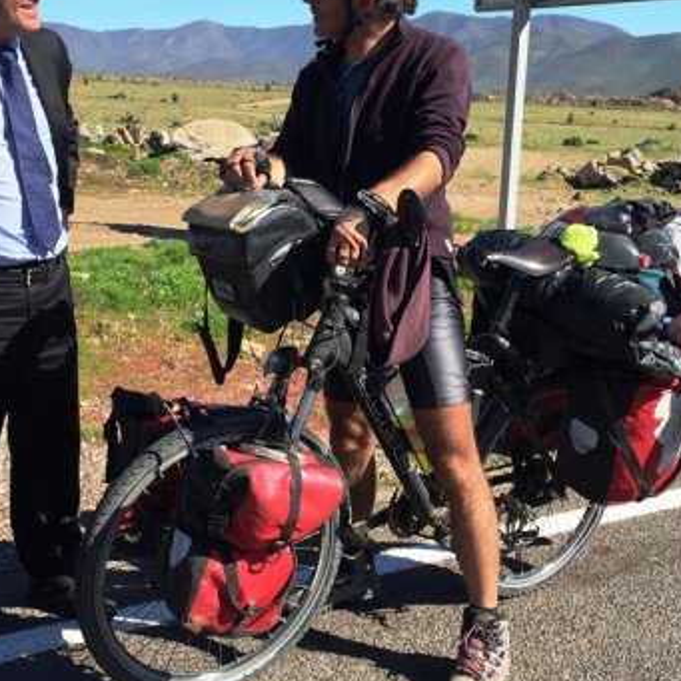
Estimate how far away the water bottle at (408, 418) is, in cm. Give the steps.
Endpoints: (391, 379), (422, 473)
True span ≈ 31.9 cm
Span in the image = √((422 - 391)² + (473 - 379)²) = 99 px
Focal length ≈ 1050 px
Distance = focal length · true span / span in the image = 1050 · 31.9 / 99 = 338.3 cm
